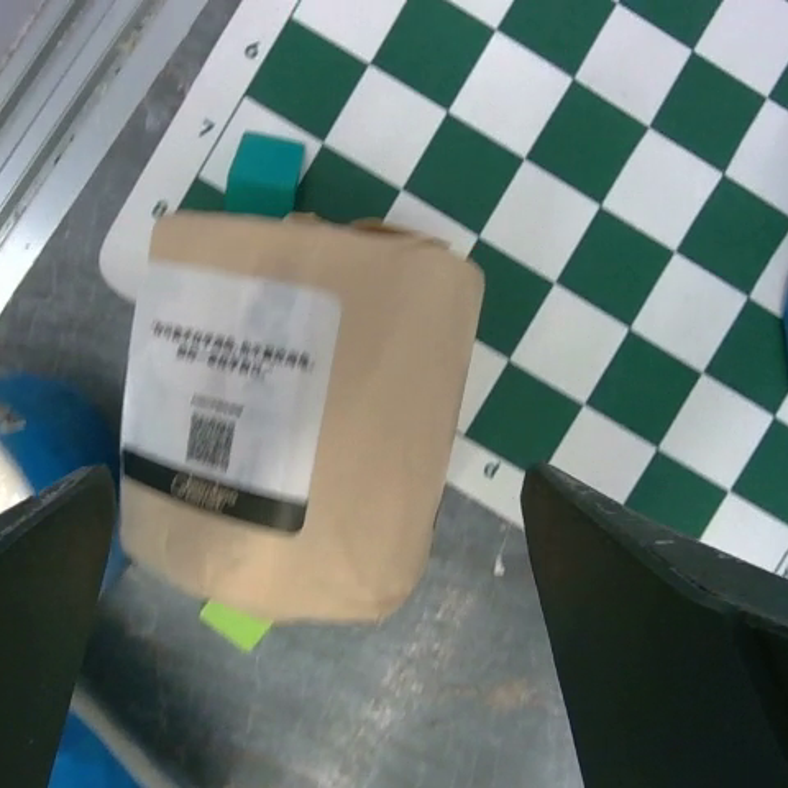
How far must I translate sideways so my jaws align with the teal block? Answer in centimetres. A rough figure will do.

left by 2 centimetres

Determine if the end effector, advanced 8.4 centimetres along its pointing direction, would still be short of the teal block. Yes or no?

yes

